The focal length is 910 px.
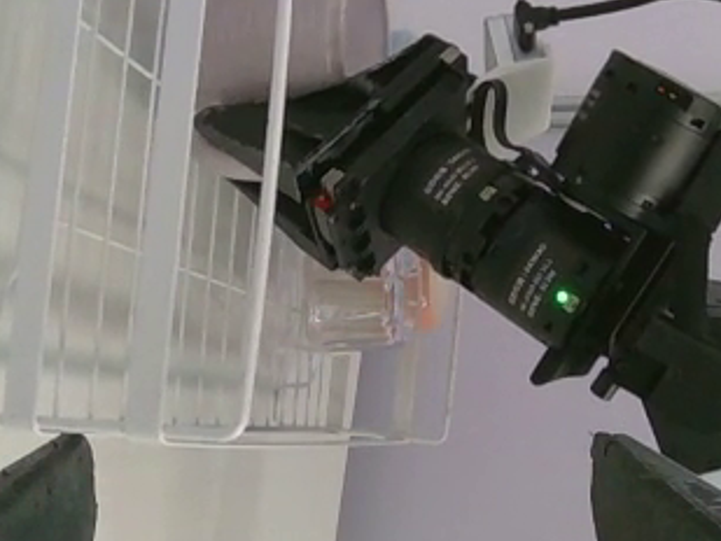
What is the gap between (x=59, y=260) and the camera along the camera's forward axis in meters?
0.439

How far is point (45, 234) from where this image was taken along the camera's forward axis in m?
0.346

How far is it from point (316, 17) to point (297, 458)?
17.25 inches

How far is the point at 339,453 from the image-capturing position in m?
0.885

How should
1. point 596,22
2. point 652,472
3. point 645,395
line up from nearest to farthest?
point 652,472
point 645,395
point 596,22

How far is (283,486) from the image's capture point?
73.7 cm

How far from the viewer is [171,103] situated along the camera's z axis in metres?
0.341

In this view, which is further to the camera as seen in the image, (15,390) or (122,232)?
(122,232)

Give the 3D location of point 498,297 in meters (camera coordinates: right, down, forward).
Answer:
(0.059, 0.012, 0.391)

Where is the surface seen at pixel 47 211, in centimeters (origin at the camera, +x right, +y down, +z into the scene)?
(-11.9, -2.2, 34.8)

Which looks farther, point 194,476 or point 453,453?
point 453,453

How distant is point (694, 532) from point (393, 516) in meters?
0.863

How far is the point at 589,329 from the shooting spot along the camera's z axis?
37.6 centimetres

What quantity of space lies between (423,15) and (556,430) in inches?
17.35

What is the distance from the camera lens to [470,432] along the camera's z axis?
0.947m

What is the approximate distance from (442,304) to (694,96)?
320 millimetres

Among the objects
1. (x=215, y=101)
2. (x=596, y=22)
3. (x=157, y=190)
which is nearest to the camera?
(x=157, y=190)

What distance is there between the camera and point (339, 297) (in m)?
0.598

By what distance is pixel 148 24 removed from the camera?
515mm

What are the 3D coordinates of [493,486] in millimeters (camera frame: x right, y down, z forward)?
(137, 222, 920)

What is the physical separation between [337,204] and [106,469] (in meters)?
0.200

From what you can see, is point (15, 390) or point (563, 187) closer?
point (15, 390)

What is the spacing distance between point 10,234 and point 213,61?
13.4 centimetres
